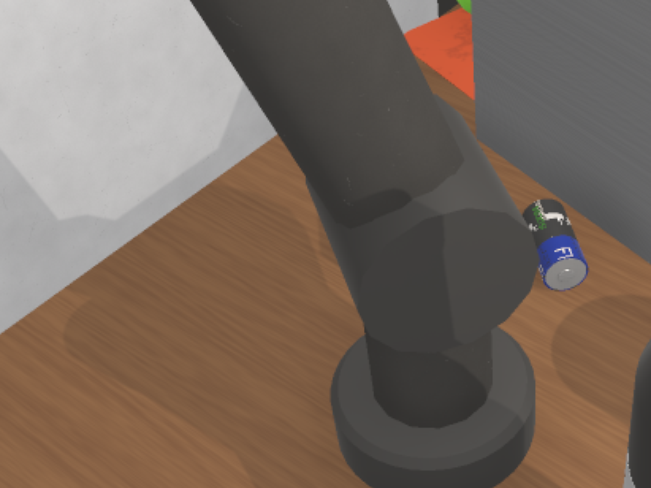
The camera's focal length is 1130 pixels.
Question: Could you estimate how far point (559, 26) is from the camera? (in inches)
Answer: 24 in or so.

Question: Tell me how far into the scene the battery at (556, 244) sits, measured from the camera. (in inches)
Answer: The camera is 24 in from the battery at (556, 244).

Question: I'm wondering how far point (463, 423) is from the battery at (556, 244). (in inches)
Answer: They're about 5 in apart.

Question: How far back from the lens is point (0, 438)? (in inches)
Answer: Somewhere near 23 in.

